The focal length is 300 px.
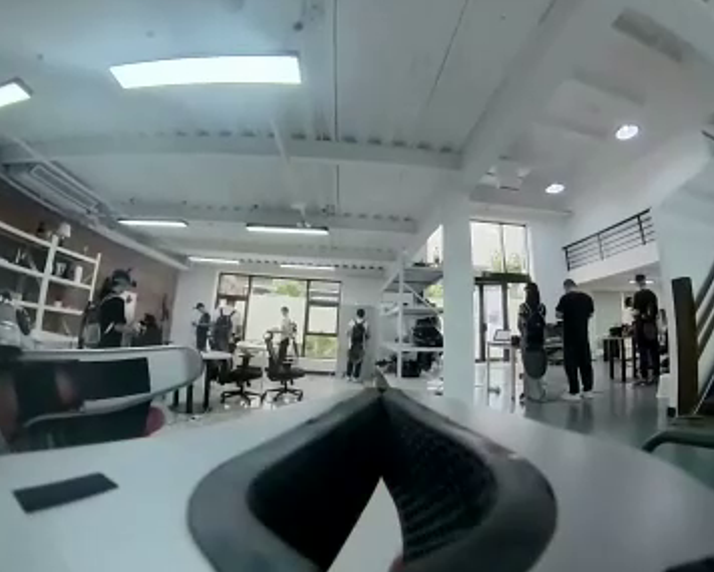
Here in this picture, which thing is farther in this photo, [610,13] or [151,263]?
[151,263]

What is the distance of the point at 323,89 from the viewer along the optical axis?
196.0 centimetres

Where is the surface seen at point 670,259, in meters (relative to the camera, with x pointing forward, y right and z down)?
(2.055, 3.003, -0.146)

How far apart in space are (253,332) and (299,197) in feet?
8.122

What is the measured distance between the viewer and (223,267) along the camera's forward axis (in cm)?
503.5

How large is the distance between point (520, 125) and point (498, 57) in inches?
20.16

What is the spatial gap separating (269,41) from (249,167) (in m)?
1.715

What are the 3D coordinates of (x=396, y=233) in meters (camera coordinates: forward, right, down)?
(4.456, 0.580, -0.774)

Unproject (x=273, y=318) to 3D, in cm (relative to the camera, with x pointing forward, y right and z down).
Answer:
(499.9, -136.8, 53.9)

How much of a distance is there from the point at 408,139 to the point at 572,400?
3.719m

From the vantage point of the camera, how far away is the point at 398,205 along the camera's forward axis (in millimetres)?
3931

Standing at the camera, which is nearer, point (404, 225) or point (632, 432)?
point (632, 432)

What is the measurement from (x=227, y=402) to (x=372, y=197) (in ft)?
11.293

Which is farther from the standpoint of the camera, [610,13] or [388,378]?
[388,378]

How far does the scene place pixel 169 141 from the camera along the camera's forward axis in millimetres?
2535

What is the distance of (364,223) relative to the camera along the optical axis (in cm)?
438.3

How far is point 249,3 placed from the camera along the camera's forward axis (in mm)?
1248

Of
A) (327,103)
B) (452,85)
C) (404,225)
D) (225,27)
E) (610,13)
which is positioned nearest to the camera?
(610,13)

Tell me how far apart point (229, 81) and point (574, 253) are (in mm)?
5508

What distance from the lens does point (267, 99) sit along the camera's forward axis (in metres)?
2.084

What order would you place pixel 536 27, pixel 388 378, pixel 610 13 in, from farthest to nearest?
pixel 388 378 → pixel 536 27 → pixel 610 13

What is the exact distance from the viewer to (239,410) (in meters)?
3.876

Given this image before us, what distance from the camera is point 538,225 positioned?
4822 mm
